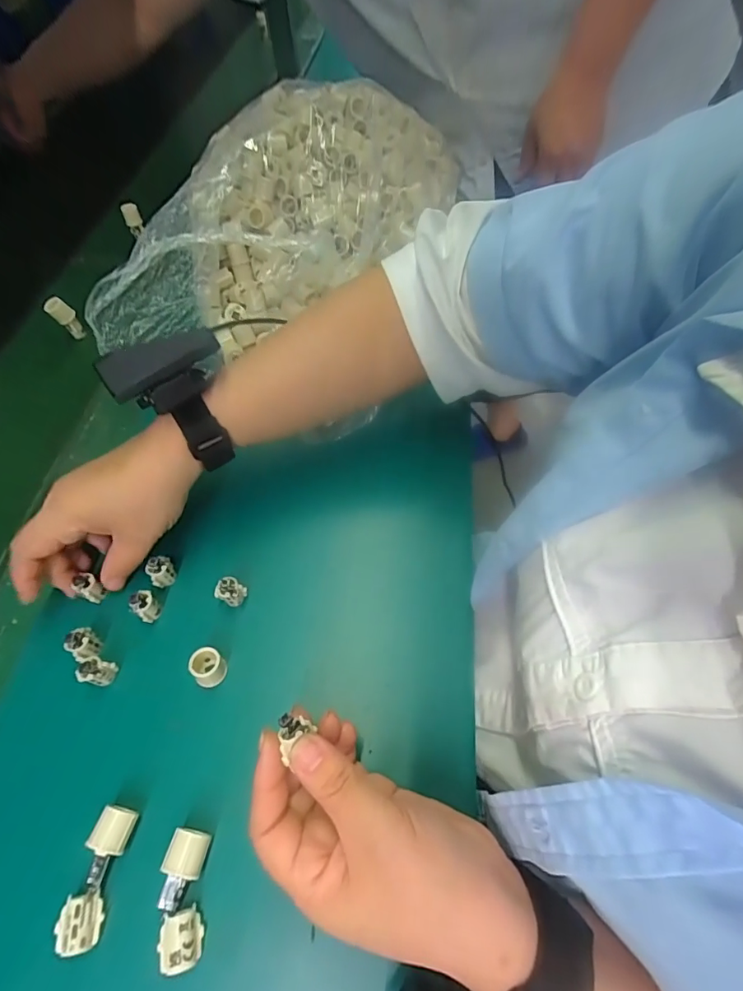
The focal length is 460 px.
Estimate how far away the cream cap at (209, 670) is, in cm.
29.6
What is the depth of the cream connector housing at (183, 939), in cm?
22.9
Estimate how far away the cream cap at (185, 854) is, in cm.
24.5
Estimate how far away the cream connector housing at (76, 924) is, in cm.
23.1
